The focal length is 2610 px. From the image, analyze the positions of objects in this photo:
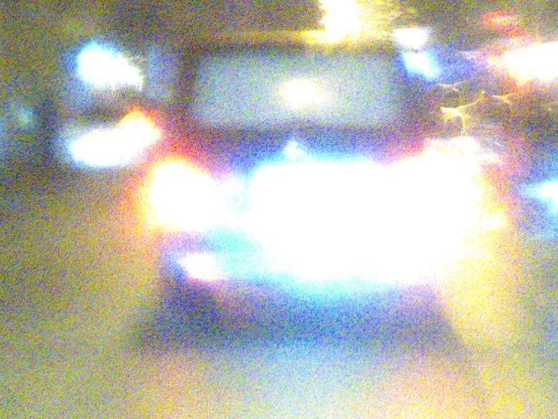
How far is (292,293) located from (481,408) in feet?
12.7

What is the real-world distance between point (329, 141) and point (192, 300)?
52.6 inches

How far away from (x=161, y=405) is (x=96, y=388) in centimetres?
47

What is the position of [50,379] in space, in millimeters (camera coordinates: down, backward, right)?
(937, -14609, -1268)

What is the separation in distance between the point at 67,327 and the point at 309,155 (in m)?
2.23

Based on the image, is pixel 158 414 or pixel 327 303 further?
pixel 327 303

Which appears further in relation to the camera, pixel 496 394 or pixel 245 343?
pixel 245 343

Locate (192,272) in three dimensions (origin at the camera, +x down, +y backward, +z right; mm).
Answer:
(403, -16782, -555)

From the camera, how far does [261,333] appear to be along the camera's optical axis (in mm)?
16870

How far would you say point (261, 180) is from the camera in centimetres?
1678

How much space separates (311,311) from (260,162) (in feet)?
3.30

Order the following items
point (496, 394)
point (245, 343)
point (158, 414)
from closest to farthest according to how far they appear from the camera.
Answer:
point (158, 414) < point (496, 394) < point (245, 343)

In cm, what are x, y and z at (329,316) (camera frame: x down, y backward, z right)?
(68, -1678, 33)

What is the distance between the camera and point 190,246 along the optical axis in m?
16.8

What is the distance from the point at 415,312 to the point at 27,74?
47.1 m

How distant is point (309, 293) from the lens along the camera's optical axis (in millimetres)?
16821

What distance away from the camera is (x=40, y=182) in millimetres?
53741

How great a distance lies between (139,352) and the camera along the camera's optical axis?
634 inches

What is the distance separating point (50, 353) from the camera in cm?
1562

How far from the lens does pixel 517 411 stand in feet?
42.5

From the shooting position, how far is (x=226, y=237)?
55.3 feet

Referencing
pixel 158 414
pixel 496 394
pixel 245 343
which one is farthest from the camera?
pixel 245 343
